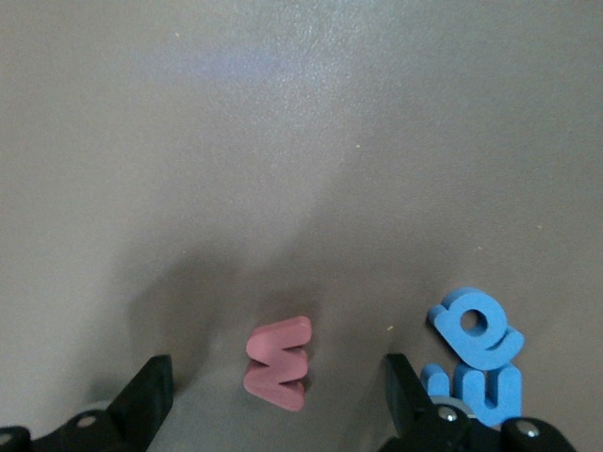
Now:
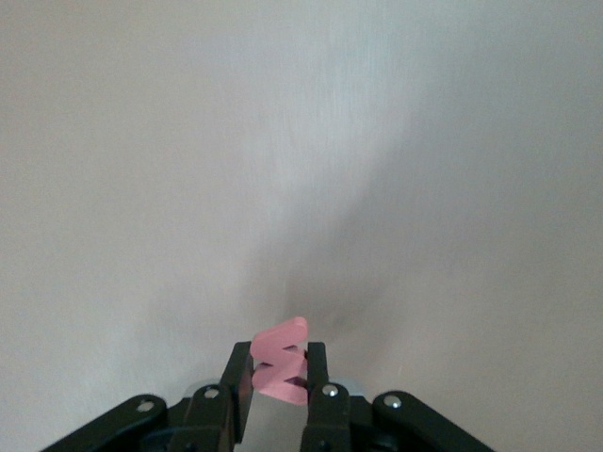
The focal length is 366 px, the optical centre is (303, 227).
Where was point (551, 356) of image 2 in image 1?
[588, 97]
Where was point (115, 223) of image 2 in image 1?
out of view
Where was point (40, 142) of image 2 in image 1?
out of view
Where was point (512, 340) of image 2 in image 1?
[527, 77]
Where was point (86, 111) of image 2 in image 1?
out of view
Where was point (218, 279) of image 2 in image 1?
[75, 19]
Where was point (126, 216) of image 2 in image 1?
out of view
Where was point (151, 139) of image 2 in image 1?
out of view
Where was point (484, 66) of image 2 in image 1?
out of view
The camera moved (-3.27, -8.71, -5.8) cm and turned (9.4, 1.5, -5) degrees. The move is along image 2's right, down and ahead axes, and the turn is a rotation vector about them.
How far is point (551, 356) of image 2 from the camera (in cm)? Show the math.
Match in image 1: (588, 97)
Lens distortion: small
Without the rotation = (588, 97) rotated by (-9.4, -1.5, 5) degrees = (570, 186)
Disparity in y = 186 - 356 = -170 px
Pixels from centre = 186 - 227 = -41 px
Depth = (focal length * move down - pixels from centre * move ahead) / disparity = (366 * (-8.71) - (-41) * (-5.8)) / (-170) = (-3187.86 - 237.8) / (-170) = -3425.66 / (-170) = 20.2 cm
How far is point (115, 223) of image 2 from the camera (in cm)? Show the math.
Match in image 1: out of view, so can't triangulate
Depth by eye ~ 19.5 cm
